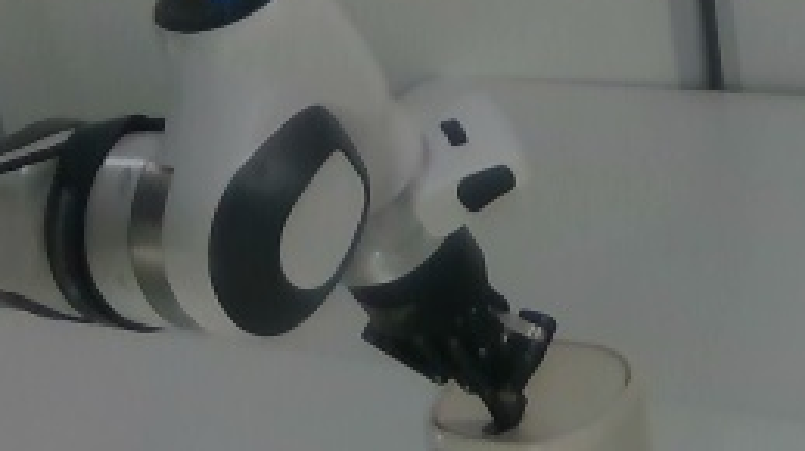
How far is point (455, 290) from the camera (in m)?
1.039
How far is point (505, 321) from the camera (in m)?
1.074
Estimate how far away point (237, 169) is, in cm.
86.8
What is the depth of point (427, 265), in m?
1.019
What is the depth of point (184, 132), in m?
0.874
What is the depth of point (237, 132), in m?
0.872
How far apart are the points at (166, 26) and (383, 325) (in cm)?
22.3
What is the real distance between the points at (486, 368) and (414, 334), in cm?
7.0
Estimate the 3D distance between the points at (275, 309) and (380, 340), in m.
0.235
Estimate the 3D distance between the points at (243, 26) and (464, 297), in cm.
22.1
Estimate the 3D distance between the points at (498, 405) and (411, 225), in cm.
18.8
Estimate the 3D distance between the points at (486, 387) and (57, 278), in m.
0.291
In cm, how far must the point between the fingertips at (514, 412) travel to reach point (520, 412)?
2.0
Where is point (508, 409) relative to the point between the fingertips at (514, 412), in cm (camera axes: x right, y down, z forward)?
-0.2, -0.1, -2.0
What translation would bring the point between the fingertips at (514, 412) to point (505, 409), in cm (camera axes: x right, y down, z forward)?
-0.4, -0.1, -2.4
